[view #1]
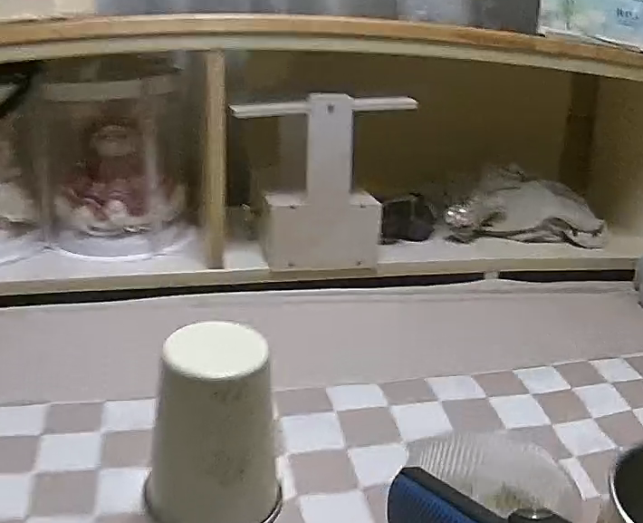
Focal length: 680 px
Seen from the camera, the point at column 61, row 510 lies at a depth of 14.0 inches.
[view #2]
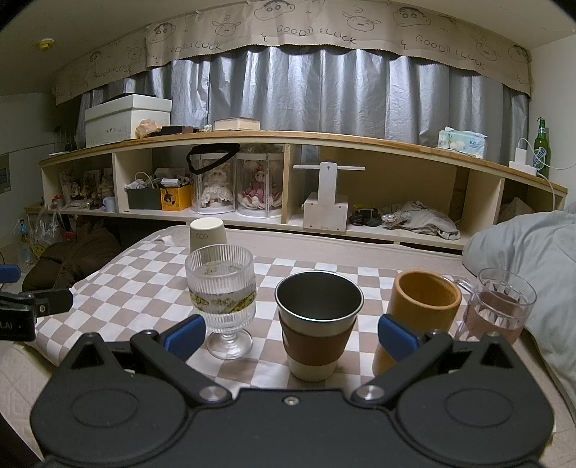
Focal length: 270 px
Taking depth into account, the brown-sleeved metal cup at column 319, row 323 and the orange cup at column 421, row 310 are 3.6 inches apart.
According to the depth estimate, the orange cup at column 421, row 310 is 8.3 inches from the camera.
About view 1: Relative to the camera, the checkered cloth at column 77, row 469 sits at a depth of 15.3 inches.
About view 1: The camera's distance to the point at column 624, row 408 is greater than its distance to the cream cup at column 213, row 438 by 6.6 inches.
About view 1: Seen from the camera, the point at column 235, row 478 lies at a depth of 13.5 inches.
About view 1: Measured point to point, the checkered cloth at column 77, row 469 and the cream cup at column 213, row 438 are 4.6 inches apart.
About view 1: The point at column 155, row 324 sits 26.8 inches from the camera.
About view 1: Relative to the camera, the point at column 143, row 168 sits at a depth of 30.7 inches.
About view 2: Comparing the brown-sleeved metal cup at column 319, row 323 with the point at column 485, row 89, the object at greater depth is the point at column 485, row 89.
